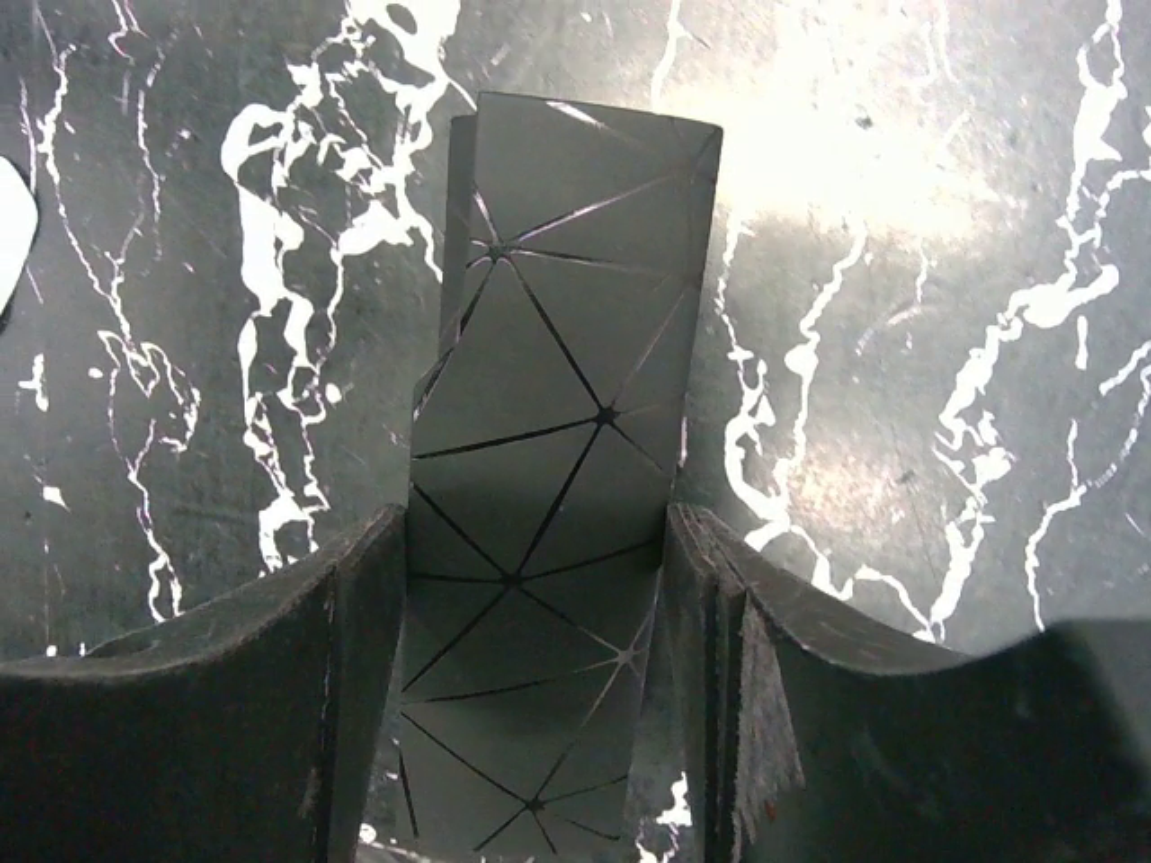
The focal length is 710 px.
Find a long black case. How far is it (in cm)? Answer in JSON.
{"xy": [558, 414], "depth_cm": 13.6}
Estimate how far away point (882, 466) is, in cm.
17.6
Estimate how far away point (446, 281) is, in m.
0.132
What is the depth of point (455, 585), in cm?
14.5
